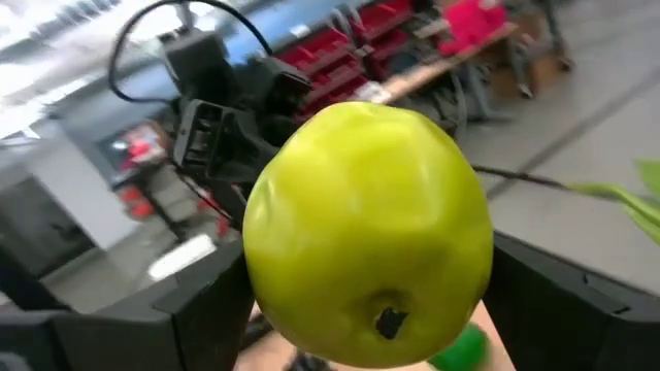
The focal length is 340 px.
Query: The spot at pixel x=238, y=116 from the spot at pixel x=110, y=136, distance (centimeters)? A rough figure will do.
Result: 552cm
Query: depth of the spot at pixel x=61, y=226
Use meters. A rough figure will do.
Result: 4.86m
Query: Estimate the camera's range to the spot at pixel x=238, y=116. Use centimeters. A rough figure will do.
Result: 26cm
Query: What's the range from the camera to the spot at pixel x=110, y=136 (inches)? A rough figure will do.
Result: 188in
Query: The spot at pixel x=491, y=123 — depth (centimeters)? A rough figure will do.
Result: 314cm
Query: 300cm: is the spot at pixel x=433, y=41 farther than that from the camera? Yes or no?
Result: yes
